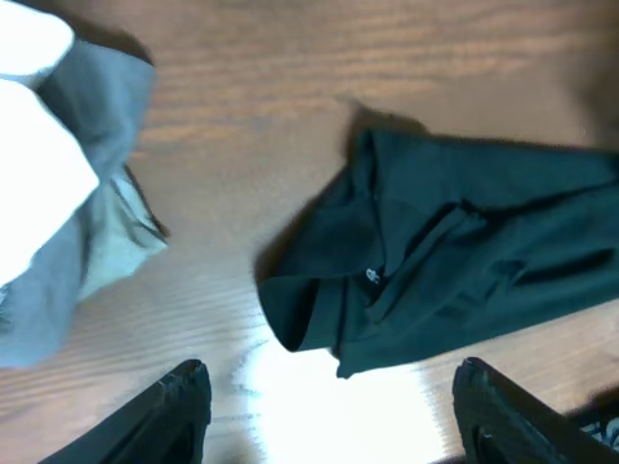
Estimate the distance between the camera and the surface at [116, 36]. 34.5 cm.
I'd like to know the distance between the surface at [249, 195] and the surface at [218, 375]. Roughly 17.0 cm.
Measure how far the surface at [364, 360] and the surface at [65, 45] are from each other. They're about 31.7 cm apart.
